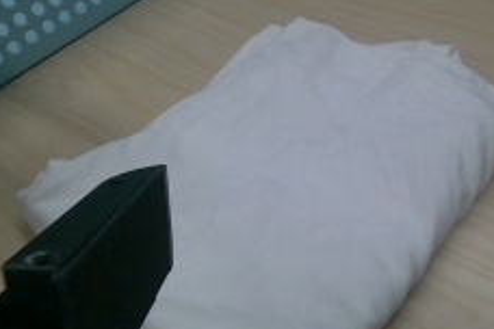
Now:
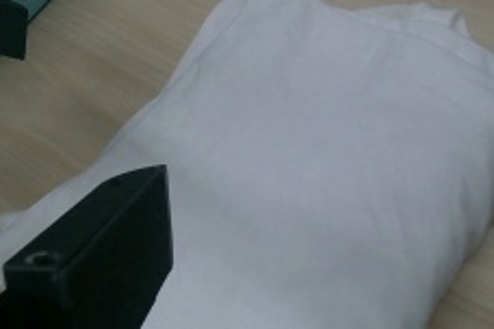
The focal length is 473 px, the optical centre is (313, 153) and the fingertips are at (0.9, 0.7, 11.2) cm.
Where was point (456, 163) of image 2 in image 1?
[454, 141]
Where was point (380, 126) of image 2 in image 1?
[391, 117]
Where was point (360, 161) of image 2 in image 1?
[375, 141]
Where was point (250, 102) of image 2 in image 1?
[282, 98]
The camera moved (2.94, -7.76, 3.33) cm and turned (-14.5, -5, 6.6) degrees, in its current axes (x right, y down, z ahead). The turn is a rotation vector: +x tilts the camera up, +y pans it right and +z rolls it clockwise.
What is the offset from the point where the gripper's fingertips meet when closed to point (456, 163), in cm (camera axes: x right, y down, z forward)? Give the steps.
In image 1: (454, 141)
Lens distortion: small
With the camera's turn undone = (454, 141) rotated by (14.5, 5, -6.6) degrees = (498, -5)
Shift in y = -5 - 163 = -168 px
Pixels from centre = -5 - 153 = -158 px
Depth = (focal length * move down - pixels from centre * move ahead) / shift = (473 * (-7.76) - (-158) * 3.33) / (-168) = (-3670.48 - (-526.14)) / (-168) = -3144.34 / (-168) = 18.7 cm
Right of the camera = (x - centre x) * depth / focal length = (456 - 313) * 18.7 / 473 = 5.7 cm
Down from the camera = (y - centre y) * depth / focal length = (163 - 153) * 18.7 / 473 = 0.4 cm
Offset = (right, down, depth) - fingertips = (5.7, 0.4, 18.7) - (0.9, 0.7, 11.2) = (4.8, -0.3, 7.5) cm
Between the fingers? no
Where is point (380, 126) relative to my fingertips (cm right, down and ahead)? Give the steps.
In image 1: (391, 117)
Lens distortion: small
With the camera's turn undone = (391, 117) rotated by (14.5, 5, -6.6) degrees = (428, -22)
Shift in y = -22 - 126 = -148 px
Pixels from centre = -22 - 153 = -175 px
Depth = (focal length * move down - pixels from centre * move ahead) / shift = (473 * (-7.76) - (-175) * 3.33) / (-148) = (-3670.48 - (-582.75)) / (-148) = -3087.73 / (-148) = 20.9 cm
Right of the camera = (x - centre x) * depth / focal length = (380 - 313) * 20.9 / 473 = 3.0 cm
Down from the camera = (y - centre y) * depth / focal length = (126 - 153) * 20.9 / 473 = -1.2 cm
Offset = (right, down, depth) - fingertips = (3.0, -1.2, 20.9) - (0.9, 0.7, 11.2) = (2.1, -1.9, 9.7) cm
Between the fingers? no
